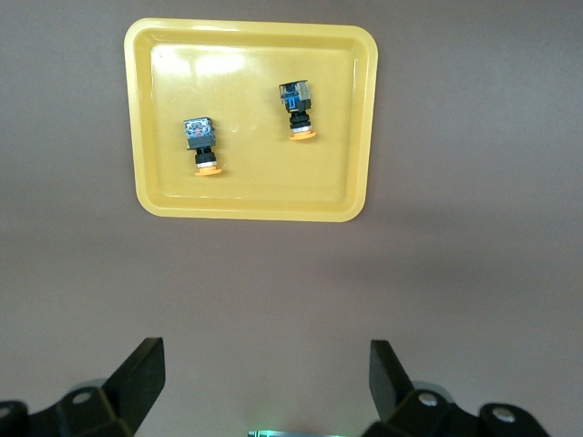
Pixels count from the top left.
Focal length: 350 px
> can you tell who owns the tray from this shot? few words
Can't tell from the photo
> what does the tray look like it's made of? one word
Plastic
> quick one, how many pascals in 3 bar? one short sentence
3 bar is 300,000 pascals.
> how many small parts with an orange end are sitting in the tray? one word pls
Two
> Using depth, how far is the spot at pixel (49, 193) from the tray at (245, 208)? Use a full sentence.
The straight-line distance between the spot at pixel (49, 193) and the tray at (245, 208) is 30.3 cm.
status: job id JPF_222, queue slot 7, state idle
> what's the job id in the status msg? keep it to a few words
Job id is JPF_222
